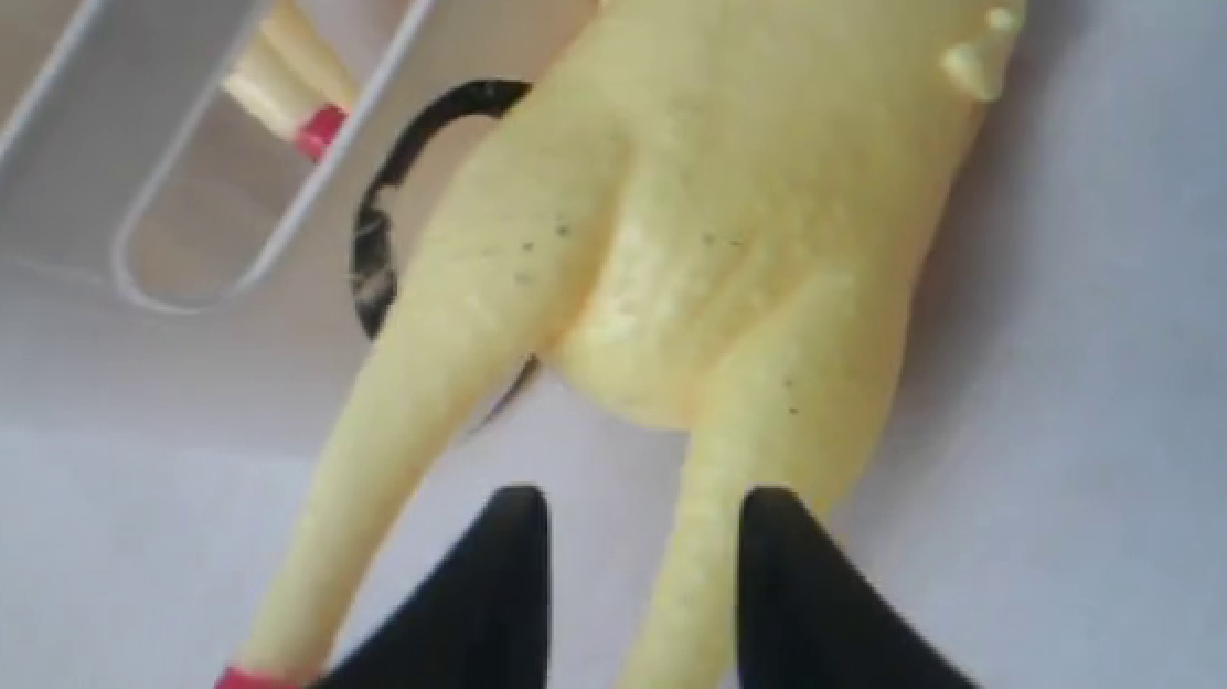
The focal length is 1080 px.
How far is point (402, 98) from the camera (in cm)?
20.2
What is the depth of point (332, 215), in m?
0.20
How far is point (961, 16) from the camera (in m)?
0.20
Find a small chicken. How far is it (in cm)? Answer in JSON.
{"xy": [694, 224], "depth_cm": 17.9}
